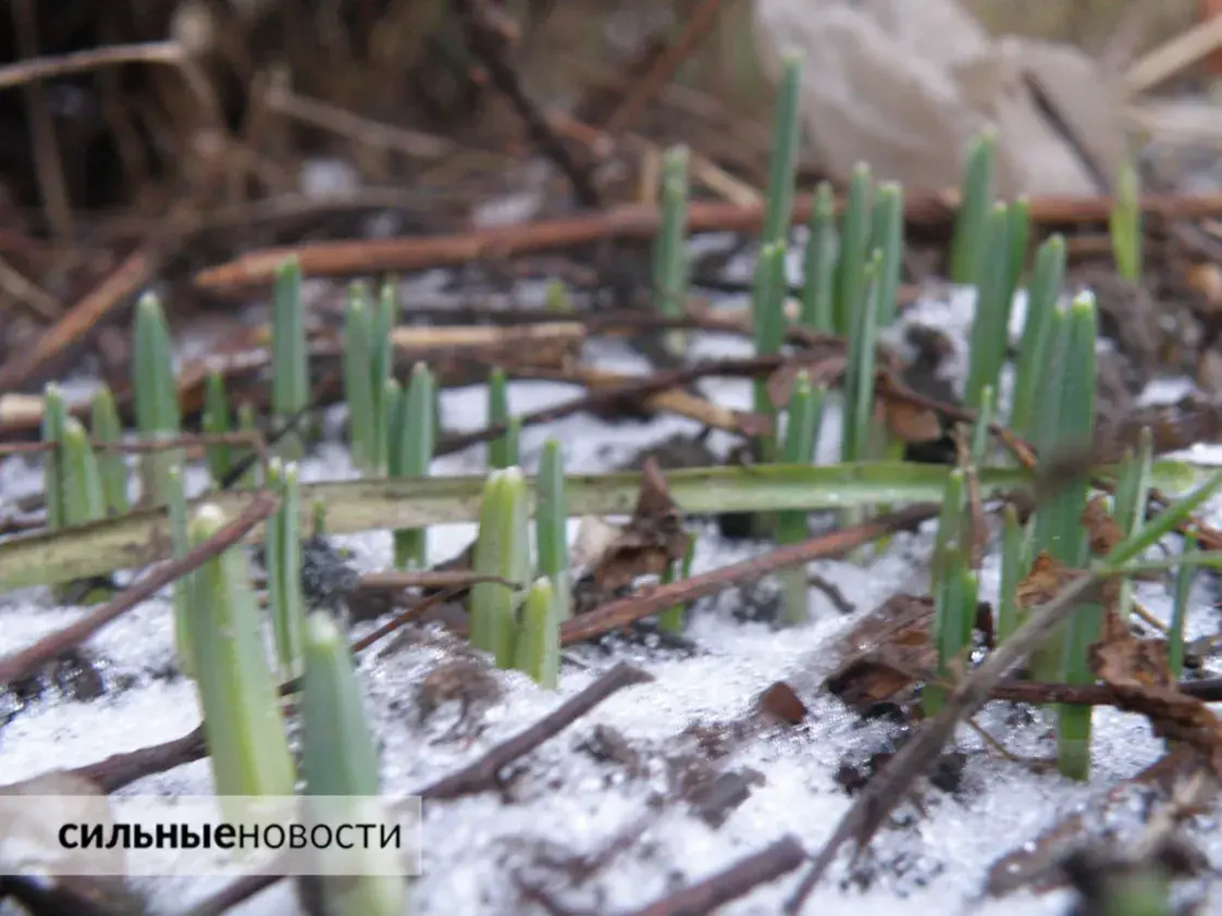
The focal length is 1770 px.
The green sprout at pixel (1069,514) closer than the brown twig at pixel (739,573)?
Yes.
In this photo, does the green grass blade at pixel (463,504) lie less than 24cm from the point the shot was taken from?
No.
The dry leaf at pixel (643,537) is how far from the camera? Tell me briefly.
About 29.4cm.
